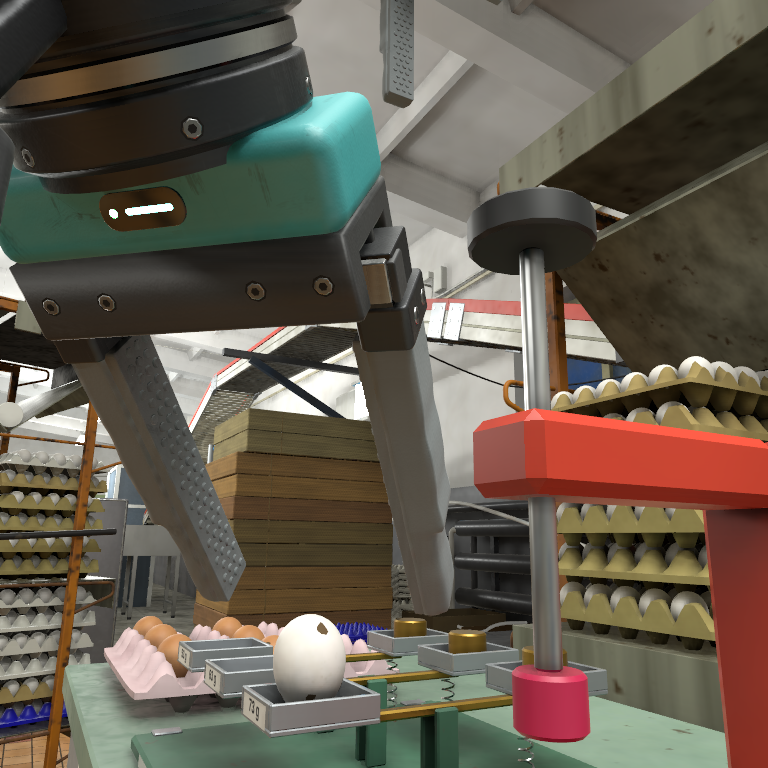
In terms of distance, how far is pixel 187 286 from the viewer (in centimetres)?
13.9

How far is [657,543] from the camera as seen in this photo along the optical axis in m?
0.83

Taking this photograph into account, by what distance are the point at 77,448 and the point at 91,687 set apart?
64.663 ft

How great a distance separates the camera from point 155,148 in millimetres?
112

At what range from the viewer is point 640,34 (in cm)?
347.8

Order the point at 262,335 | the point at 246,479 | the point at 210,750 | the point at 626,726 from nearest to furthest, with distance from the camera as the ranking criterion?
the point at 210,750 → the point at 626,726 → the point at 246,479 → the point at 262,335

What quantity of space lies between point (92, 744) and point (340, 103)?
0.61 meters

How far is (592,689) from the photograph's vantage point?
1.460ft

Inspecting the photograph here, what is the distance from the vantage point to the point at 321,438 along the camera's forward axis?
385.3 centimetres

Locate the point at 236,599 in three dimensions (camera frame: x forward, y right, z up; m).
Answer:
(3.453, -0.788, -1.151)

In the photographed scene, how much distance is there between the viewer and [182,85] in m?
0.11

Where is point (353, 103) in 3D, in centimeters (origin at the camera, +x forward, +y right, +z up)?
(13.6, -0.6, 5.9)

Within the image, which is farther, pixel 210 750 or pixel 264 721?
pixel 210 750

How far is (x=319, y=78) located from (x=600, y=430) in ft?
14.13

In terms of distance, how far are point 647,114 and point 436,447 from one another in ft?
3.35

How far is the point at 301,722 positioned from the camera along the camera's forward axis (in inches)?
13.71

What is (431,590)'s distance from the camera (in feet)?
0.64

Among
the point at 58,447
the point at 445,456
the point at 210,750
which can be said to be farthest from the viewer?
the point at 58,447

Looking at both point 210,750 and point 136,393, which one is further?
point 210,750

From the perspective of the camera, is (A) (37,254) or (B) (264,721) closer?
(A) (37,254)

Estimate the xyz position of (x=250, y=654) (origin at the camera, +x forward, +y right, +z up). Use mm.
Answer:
(526, -108, -220)

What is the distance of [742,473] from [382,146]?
4.54 meters

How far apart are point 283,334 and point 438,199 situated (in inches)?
61.14
